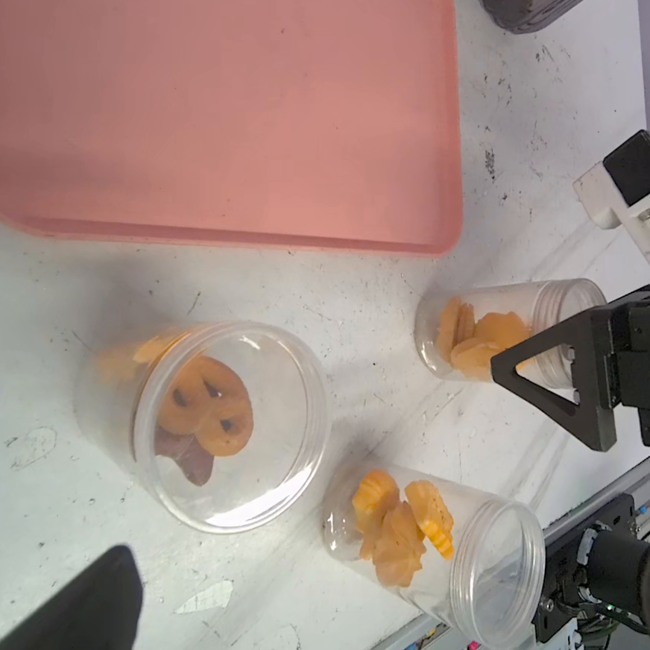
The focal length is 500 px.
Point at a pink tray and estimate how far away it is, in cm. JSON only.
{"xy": [204, 37], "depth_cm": 28.3}
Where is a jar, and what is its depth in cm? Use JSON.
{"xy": [437, 540], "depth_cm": 26.5}
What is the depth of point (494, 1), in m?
0.45
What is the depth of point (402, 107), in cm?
37.9
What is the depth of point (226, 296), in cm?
28.8
